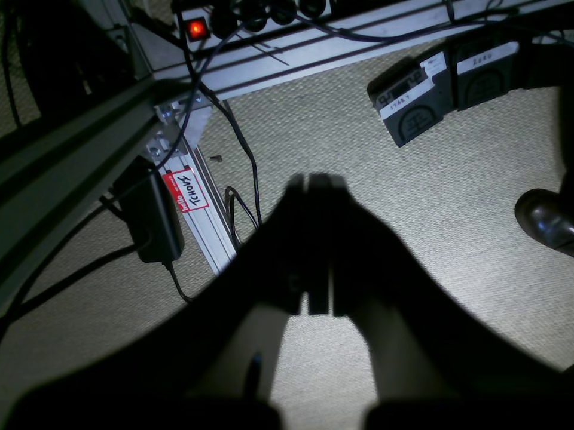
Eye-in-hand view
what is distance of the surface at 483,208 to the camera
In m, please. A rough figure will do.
Maybe 0.67 meters.
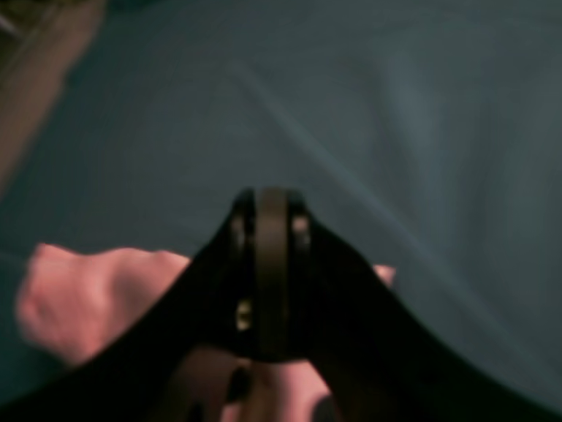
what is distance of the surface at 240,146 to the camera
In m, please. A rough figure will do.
Maybe 0.32 meters.
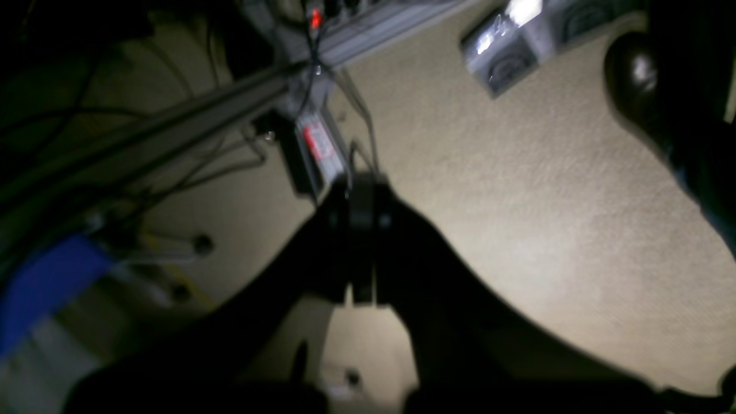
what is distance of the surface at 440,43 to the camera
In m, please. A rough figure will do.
Maybe 0.56 meters.
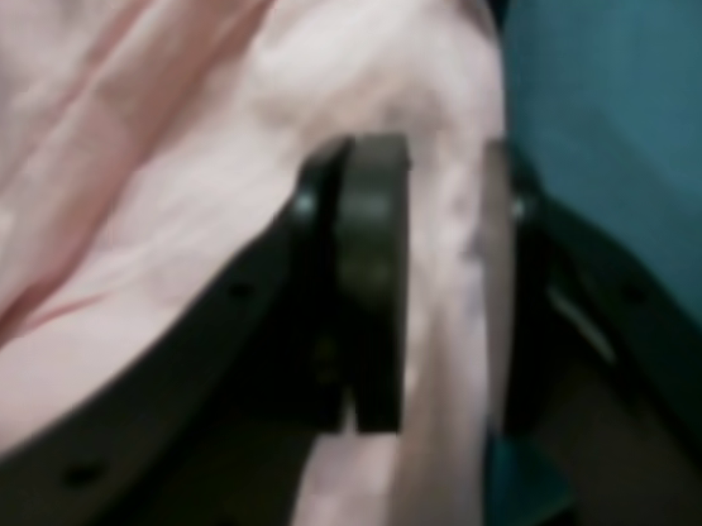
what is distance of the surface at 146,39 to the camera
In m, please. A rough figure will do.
Maybe 0.19 meters.
